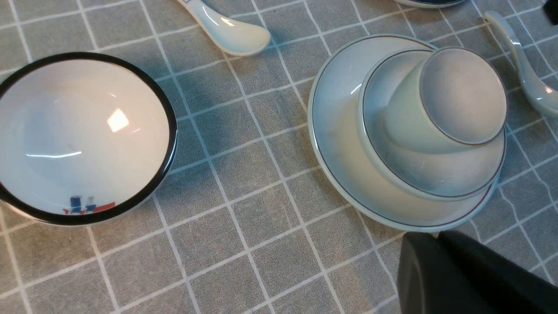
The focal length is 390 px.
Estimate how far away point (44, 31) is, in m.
0.31
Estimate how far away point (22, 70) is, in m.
0.24
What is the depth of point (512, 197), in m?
0.37
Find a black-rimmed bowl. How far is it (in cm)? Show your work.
Location: (82, 134)
Opposite edges: (88, 52), (88, 224)
Size in the image = 224 - 52 = 172 px
True size: about 11.2 cm
Distance = focal length * true size / size in the image = 390 * 11.2 / 172 = 25.4 cm
